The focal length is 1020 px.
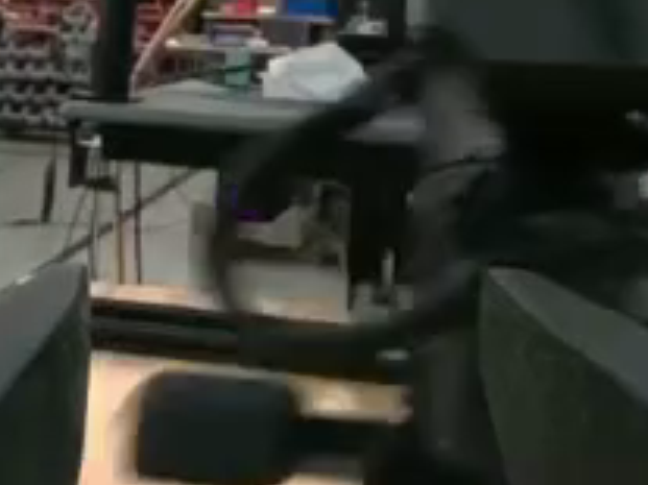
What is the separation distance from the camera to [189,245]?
11.603 ft

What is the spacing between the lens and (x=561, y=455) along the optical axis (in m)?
0.094

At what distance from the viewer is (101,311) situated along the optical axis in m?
0.842

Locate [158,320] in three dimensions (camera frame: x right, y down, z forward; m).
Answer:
(-0.138, 0.063, 0.834)

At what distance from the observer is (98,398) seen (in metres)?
0.710

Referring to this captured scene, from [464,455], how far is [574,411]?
0.483 feet

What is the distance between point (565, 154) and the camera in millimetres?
223

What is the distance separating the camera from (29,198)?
442.7 cm

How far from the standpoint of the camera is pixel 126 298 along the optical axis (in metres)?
0.872

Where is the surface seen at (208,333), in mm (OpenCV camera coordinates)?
(-94, 70, 807)

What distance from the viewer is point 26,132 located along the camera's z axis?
5.080m

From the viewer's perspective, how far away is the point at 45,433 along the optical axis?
86mm

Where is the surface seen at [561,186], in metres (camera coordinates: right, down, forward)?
(0.050, -0.013, 0.224)
